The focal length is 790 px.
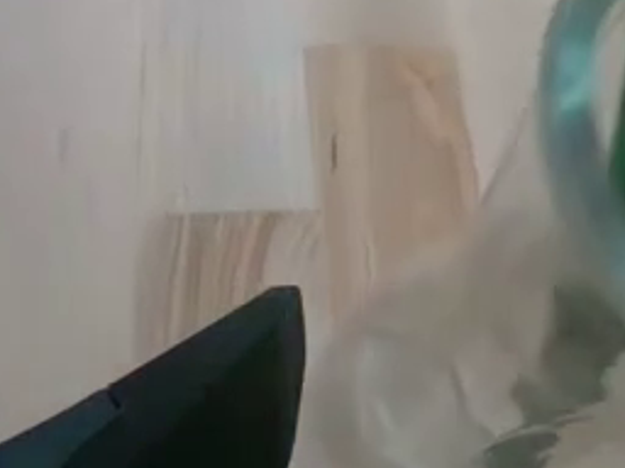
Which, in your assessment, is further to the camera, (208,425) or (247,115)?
(247,115)

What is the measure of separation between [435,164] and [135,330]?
0.312 ft

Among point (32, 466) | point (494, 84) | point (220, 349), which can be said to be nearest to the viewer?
point (32, 466)

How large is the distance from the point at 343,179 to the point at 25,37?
96 mm

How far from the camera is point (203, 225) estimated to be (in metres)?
0.215

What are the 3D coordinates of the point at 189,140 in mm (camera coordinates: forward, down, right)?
(225, -26, -33)

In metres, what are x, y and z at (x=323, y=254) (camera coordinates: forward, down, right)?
(0.216, 0.005, 0.004)

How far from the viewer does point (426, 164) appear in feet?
0.762

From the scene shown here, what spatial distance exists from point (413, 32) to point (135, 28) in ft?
0.279

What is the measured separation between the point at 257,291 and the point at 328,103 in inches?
2.47

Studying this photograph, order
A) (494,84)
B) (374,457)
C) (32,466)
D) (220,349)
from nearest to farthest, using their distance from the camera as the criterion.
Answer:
(32,466), (220,349), (374,457), (494,84)

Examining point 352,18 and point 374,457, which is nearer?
point 374,457

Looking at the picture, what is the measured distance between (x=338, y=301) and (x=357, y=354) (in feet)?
0.051

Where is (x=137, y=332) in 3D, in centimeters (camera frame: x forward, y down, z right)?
(20.1, 2.3, -4.1)

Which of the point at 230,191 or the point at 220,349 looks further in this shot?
the point at 230,191

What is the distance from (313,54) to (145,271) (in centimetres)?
8.4

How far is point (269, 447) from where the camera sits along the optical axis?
0.307ft

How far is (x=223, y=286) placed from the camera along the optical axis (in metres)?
0.209

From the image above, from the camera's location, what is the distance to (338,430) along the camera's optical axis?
0.197 meters

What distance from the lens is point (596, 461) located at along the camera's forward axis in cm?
20.2

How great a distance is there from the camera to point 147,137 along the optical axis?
223mm

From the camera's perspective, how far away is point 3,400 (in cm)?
19.1

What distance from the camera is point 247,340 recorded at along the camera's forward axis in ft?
0.297
